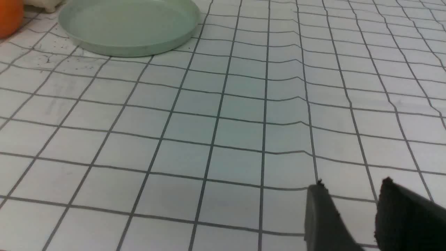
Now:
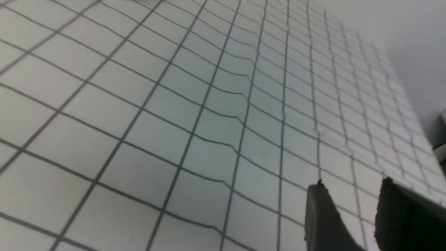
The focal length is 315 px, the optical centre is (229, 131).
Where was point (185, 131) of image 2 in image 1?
[256, 152]
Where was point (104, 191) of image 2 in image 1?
[207, 228]
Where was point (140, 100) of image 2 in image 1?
[208, 138]
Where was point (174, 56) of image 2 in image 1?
[225, 86]
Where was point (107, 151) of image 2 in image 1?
[196, 193]
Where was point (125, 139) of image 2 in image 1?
[207, 178]
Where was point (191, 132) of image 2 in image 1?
[262, 151]
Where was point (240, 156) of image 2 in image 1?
[316, 157]
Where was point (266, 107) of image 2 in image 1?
[328, 99]
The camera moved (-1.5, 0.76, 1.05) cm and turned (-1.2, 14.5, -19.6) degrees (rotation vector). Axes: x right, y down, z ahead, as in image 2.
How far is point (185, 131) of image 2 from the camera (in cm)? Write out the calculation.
Match in image 1: (256, 152)
Lens distortion: small
With the camera's turn undone = (256, 152) rotated by (1.2, -14.5, 19.6) degrees = (170, 140)
Shift in x = 170 - 185 = -15 px
Pixels from centre = 170 - 229 = -59 px
Depth = (focal length * move right - pixels from centre * move ahead) / shift = (315 * (-1.5) - (-59) * 1.05) / (-15) = (-472.5 - (-61.95)) / (-15) = -410.55 / (-15) = 27.4 cm
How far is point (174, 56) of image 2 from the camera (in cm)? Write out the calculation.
Match in image 1: (225, 86)
Lens distortion: small
With the camera's turn undone = (225, 86) rotated by (1.2, -14.5, 19.6) degrees = (162, 65)
Shift in x = 162 - 174 = -12 px
Pixels from centre = 162 - 229 = -67 px
Depth = (focal length * move right - pixels from centre * move ahead) / shift = (315 * (-1.5) - (-67) * 1.05) / (-12) = (-472.5 - (-70.35)) / (-12) = -402.15 / (-12) = 33.5 cm
